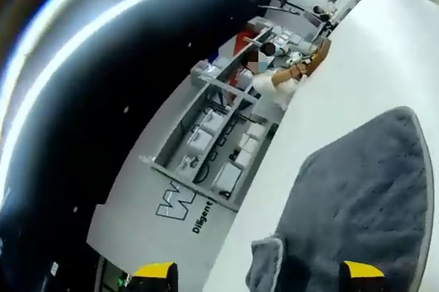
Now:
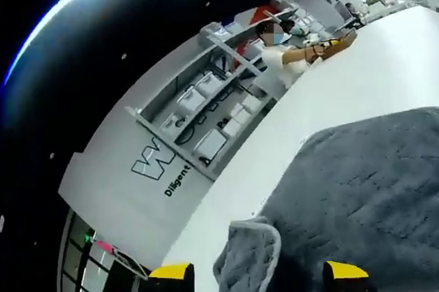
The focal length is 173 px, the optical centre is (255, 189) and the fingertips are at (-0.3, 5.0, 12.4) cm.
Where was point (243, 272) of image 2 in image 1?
[263, 273]
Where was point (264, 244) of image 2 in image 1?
[273, 250]
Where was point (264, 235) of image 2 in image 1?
[273, 245]
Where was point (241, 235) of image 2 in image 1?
[260, 249]
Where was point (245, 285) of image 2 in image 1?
[265, 281]
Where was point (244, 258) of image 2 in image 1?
[263, 262]
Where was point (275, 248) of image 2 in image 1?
[279, 251]
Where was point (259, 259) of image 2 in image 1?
[271, 261]
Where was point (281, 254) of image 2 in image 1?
[284, 254]
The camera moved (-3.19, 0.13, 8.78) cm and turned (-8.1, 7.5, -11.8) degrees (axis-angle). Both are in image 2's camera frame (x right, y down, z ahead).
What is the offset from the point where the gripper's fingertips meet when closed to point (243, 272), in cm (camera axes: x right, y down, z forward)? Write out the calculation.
In image 1: (263, 273)
Lens distortion: too large to triangulate
Estimated depth ≈ 17.5 cm
Right of the camera ≈ -1.4 cm
Down from the camera ≈ 9.3 cm
Offset = (right, down, depth) - fingertips = (-1.4, 9.3, 17.5) - (-0.3, 5.0, 12.4) = (-1.1, 4.3, 5.1) cm
Would closing now pinch that exact spot? no
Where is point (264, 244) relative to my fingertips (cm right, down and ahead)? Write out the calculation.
In image 1: (273, 250)
Lens distortion: small
With the camera's turn undone = (273, 250) rotated by (8.1, -7.5, 11.8) degrees = (240, 224)
Parallax in x = 240 - 264 = -24 px
Pixels from centre = 240 - 255 = -15 px
Depth = (focal length · move right - pixels from centre · move ahead) / parallax = (173 · (-3.19) - (-15) · 8.78) / (-24) = (-551.87 - (-131.7)) / (-24) = -420.17 / (-24) = 17.5 cm
Right of the camera ≈ 0.9 cm
Down from the camera ≈ 5.8 cm
Offset = (right, down, depth) - fingertips = (0.9, 5.8, 17.5) - (-0.3, 5.0, 12.4) = (1.2, 0.8, 5.1) cm
Would closing now pinch that exact spot? no
